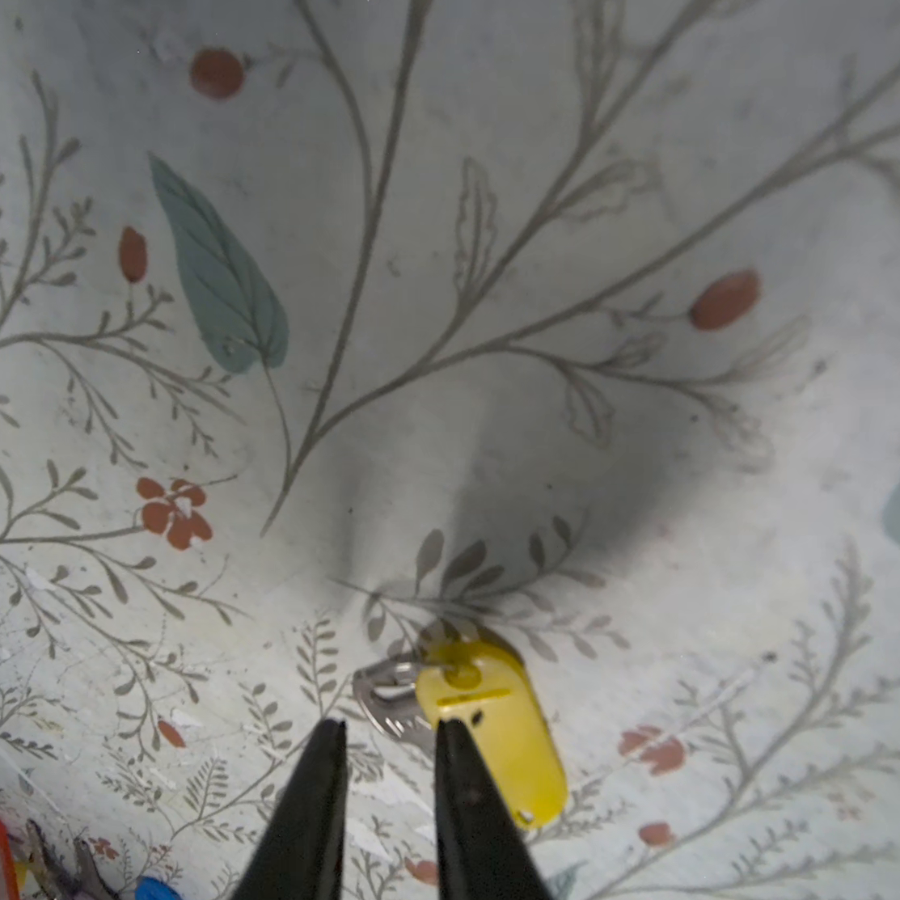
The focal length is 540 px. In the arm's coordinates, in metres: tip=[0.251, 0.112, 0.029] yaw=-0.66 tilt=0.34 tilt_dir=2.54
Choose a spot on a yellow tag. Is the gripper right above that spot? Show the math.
Yellow tag: pixel (471, 685)
Going straight down, the gripper lands at: (413, 670)
Error right in the picture ~ 0.012 m
Error up in the picture ~ 0.001 m
Picture right, in the arm's axes = (cos(yaw), sin(yaw)) = (cos(-0.66), sin(-0.66)) = (0.790, -0.613)
Picture up, in the arm's axes = (-sin(yaw), cos(yaw)) = (0.613, 0.790)
Move = error right * picture right + error up * picture up = 0.012 * (0.790, -0.613) + 0.001 * (0.613, 0.790) = (0.010, -0.007) m
Goal = tip + move = (0.251, 0.112) + (0.010, -0.007) = (0.261, 0.105) m
Length of the move = sqrt(0.010**2 + (-0.007)**2) = 0.012 m
Lined up (within 0.02 m)? 0.012 < 0.02, so yes
